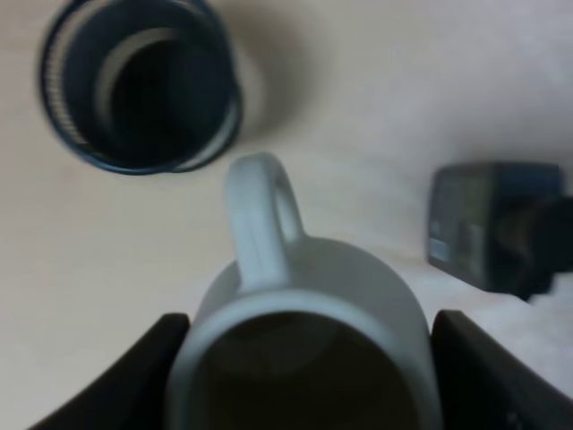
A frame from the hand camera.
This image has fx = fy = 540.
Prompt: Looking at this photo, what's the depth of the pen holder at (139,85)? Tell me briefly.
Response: The estimated depth of the pen holder at (139,85) from the camera is 325 mm.

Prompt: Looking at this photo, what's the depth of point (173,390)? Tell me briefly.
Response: The estimated depth of point (173,390) from the camera is 97 mm.

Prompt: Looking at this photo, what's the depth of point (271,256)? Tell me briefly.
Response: The estimated depth of point (271,256) from the camera is 92 mm.

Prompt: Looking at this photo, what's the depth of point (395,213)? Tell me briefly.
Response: The estimated depth of point (395,213) from the camera is 352 mm.

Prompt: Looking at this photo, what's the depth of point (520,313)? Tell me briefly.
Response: The estimated depth of point (520,313) from the camera is 356 mm.

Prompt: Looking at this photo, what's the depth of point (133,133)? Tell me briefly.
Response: The estimated depth of point (133,133) from the camera is 305 mm.

